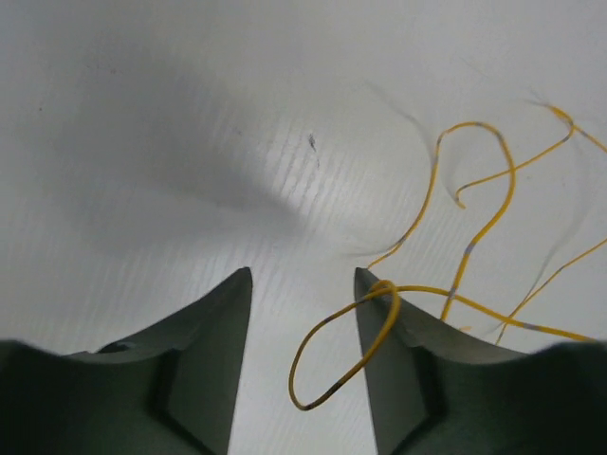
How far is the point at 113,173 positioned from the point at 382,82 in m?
0.123

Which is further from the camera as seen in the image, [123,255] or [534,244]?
[534,244]

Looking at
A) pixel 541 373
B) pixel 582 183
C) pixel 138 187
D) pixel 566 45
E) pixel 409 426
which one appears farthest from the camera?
pixel 582 183

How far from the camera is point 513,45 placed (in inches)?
6.90

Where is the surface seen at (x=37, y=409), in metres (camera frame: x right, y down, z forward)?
(-0.026, 0.017, 0.037)

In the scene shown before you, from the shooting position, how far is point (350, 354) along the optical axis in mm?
215

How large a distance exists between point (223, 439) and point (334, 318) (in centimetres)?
11.0

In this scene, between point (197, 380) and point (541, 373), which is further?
point (197, 380)

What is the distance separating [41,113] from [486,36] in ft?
0.642

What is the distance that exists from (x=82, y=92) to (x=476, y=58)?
0.175 meters

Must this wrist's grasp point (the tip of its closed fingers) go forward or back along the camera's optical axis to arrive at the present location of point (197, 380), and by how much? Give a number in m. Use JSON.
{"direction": "back", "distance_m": 0.072}

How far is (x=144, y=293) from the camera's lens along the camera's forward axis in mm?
169

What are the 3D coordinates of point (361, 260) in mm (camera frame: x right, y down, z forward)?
(35, 12, 194)

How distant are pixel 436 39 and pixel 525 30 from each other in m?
0.051

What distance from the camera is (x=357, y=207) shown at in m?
0.183

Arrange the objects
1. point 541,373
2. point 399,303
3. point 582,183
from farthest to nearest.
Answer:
1. point 582,183
2. point 399,303
3. point 541,373

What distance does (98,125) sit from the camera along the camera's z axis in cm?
14.2

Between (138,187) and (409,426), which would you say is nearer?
(409,426)

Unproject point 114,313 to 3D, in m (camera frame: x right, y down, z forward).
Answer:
(-0.083, 0.034, 0.169)

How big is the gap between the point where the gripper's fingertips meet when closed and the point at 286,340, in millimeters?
63

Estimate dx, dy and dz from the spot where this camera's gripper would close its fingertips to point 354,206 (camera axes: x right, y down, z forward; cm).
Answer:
(3.1, -3.3, 3.3)

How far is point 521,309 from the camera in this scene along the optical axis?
0.243m

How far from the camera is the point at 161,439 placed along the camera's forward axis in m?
0.065

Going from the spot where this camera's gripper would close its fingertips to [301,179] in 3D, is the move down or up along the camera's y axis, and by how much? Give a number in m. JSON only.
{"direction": "up", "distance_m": 0.044}

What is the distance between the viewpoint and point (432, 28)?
162 mm

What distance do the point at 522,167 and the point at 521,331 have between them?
0.393ft

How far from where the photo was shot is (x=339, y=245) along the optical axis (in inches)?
7.38
